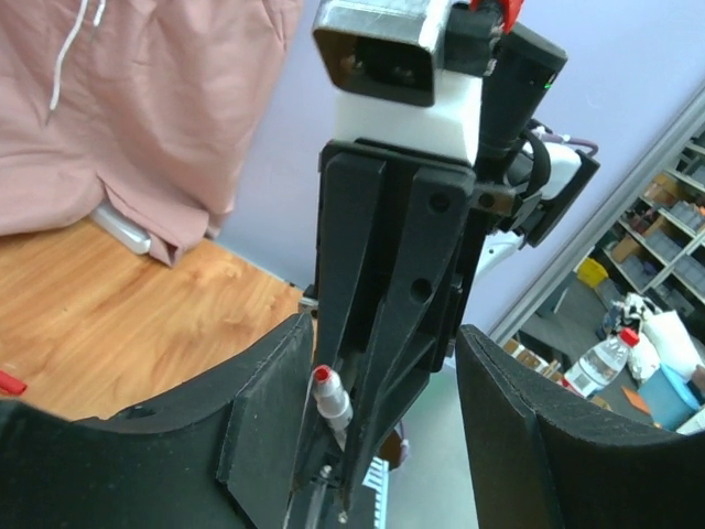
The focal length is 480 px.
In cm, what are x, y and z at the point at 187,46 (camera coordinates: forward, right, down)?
(58.0, -19.5, -25.9)

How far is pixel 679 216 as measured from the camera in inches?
174.28

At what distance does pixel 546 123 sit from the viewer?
676 millimetres

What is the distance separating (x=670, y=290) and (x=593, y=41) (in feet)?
14.930

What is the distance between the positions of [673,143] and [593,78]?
15.1 centimetres

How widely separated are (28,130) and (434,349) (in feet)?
1.912

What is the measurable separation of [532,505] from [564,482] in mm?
14

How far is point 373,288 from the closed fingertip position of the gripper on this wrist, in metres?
0.039

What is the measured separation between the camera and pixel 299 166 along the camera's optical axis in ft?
2.581

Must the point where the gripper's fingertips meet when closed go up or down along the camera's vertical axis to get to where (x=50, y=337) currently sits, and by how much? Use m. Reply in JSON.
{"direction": "down", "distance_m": 0.054}

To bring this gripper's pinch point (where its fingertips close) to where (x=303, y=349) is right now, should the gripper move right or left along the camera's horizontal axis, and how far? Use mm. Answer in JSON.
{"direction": "left", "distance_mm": 23}

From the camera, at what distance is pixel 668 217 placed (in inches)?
177.82

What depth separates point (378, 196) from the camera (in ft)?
0.574

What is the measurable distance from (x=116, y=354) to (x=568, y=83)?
0.670 metres

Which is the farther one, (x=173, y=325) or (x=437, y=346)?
(x=173, y=325)

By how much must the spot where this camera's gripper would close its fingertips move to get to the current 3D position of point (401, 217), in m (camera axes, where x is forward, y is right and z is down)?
(0.032, 0.009, -0.038)

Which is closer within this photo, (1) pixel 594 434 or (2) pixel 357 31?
(1) pixel 594 434

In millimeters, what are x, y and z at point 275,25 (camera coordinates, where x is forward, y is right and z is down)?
(619, -98, -307)

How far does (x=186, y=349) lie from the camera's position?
1.889 feet

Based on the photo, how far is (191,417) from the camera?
0.070m

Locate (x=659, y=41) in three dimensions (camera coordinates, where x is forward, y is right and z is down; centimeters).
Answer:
(61.0, 41.3, -30.0)

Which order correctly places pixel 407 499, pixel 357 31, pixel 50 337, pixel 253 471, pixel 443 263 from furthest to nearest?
pixel 407 499, pixel 50 337, pixel 443 263, pixel 357 31, pixel 253 471

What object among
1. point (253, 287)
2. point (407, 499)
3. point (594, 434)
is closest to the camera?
point (594, 434)

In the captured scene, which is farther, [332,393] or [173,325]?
[173,325]

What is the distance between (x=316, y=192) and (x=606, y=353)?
560mm

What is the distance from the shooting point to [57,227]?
0.625 m

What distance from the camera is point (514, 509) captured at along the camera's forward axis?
74mm
